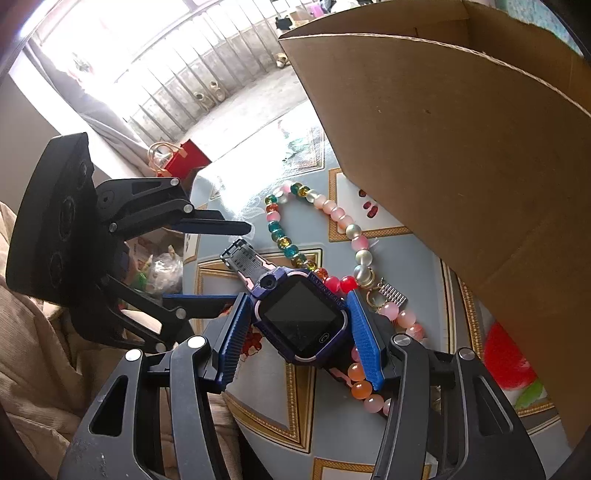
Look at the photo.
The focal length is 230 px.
What is the distance between the camera and the small metal charm at (392, 295)? Roughly is fine. From the viewpoint of this photo, the small metal charm at (392, 295) is 129 millimetres away.
At what distance from the camera does the box wall at (462, 148) appear? Roughly is fine. The box wall at (462, 148) is at a depth of 56 millimetres.
From the camera, how far is the purple smartwatch at (301, 321)? Roughly is fine. The purple smartwatch at (301, 321) lies at roughly 116 millimetres from the camera.
